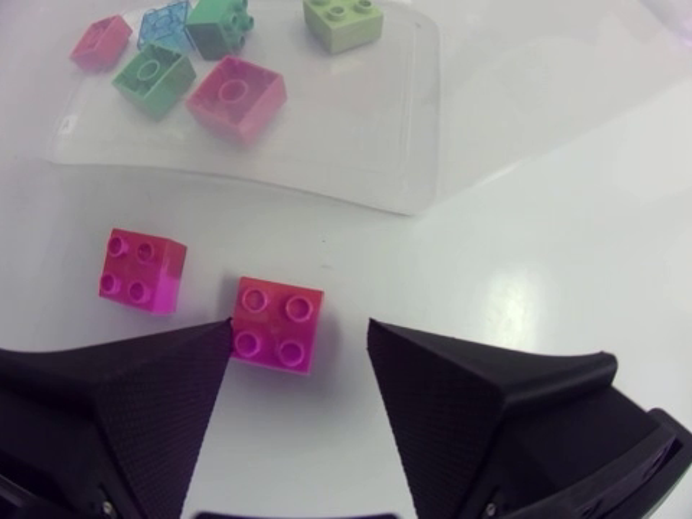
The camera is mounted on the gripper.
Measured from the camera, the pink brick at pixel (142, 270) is 12.3 cm away.
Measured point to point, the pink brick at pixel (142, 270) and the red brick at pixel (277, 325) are 6.0 cm apart.
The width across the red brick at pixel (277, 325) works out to 3.1 cm.
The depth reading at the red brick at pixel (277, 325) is 11.5 cm.
